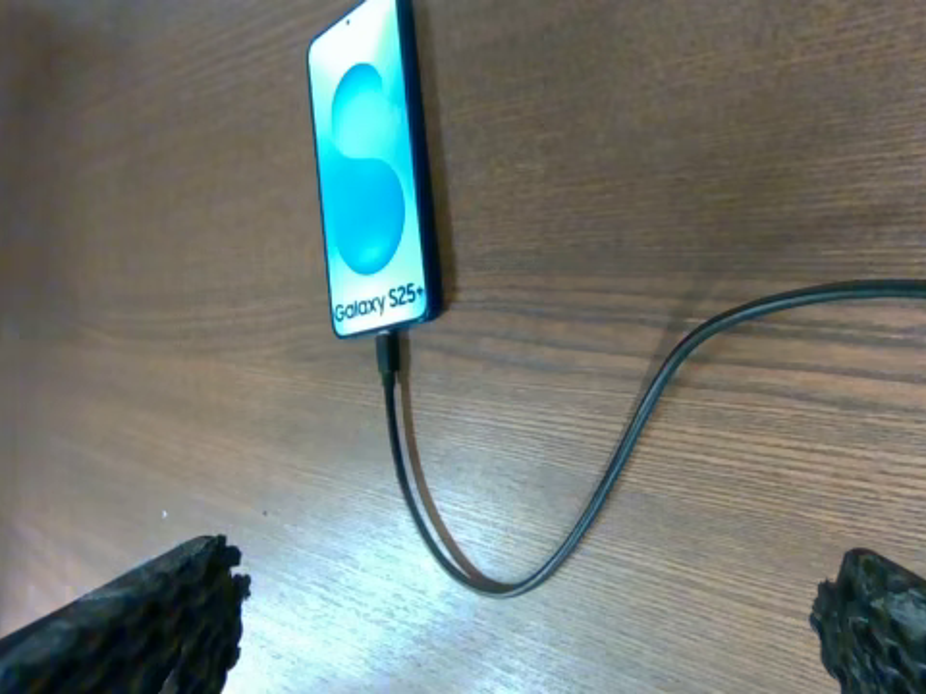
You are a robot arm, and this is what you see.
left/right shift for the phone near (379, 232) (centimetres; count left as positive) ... +8
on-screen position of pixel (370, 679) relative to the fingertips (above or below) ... below
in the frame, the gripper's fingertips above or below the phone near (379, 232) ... below
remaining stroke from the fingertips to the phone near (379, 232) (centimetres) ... 22
